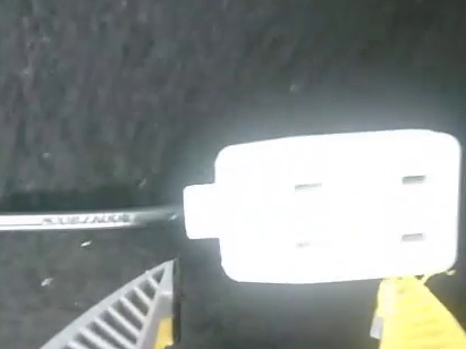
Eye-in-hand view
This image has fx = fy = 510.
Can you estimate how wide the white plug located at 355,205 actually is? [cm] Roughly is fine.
3 centimeters.

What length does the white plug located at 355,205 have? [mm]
63 millimeters.

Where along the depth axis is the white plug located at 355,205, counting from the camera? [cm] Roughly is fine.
12 centimeters.

